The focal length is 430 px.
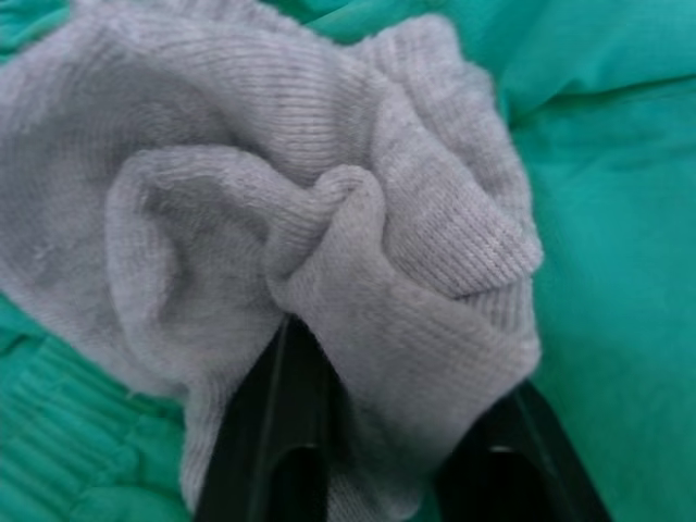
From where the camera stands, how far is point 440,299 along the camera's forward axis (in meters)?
0.062

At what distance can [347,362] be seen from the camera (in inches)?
2.62

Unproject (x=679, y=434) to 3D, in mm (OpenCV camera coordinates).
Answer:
(58, 31, 73)

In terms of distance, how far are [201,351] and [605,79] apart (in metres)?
0.096

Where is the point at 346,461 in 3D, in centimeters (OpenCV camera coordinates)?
(0.0, 3.4, 7.0)

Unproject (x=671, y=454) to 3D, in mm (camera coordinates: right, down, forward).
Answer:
(56, 34, 73)

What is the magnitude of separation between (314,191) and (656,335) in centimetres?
6.8

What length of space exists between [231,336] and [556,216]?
0.222 feet

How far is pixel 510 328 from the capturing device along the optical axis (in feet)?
0.208

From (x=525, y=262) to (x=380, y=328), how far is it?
26 millimetres

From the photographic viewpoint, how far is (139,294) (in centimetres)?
7.5

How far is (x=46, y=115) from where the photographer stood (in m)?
0.063

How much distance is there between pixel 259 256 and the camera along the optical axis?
3.19 inches

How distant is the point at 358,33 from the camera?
81 millimetres

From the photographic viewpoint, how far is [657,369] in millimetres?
76

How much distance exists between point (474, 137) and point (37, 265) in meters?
0.084

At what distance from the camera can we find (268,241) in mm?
76

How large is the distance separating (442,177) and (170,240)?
49 mm
